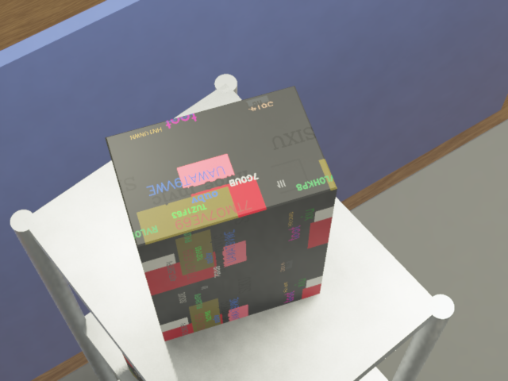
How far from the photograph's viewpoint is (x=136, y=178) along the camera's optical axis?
46.3 centimetres

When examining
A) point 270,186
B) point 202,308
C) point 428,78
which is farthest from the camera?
point 428,78

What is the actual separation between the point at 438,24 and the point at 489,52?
0.264m

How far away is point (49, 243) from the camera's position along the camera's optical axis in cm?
61.0

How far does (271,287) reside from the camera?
554mm

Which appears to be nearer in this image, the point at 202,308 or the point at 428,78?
the point at 202,308

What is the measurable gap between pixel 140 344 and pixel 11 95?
0.564m

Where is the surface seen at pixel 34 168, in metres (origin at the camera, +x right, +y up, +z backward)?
(-0.291, 0.029, -1.202)

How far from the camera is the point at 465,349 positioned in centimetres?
102.1

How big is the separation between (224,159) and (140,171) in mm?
44

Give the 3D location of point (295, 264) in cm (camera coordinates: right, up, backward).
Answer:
(2.5, -4.4, -53.3)

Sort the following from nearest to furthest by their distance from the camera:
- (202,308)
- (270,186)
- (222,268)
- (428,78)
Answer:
1. (270,186)
2. (222,268)
3. (202,308)
4. (428,78)

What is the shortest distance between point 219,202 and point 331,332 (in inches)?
6.47

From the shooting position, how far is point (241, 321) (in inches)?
22.99

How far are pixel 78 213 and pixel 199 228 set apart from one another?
0.194 metres

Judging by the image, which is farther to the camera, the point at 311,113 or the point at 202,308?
the point at 311,113

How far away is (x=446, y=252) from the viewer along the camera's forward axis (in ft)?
3.533

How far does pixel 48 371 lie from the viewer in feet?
5.835

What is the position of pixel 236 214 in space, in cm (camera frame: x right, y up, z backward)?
(-0.9, -1.2, -45.3)

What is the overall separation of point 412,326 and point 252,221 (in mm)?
173

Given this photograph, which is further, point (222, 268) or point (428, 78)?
point (428, 78)

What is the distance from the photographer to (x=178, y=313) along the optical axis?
1.777 feet

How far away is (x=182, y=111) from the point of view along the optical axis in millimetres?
1295
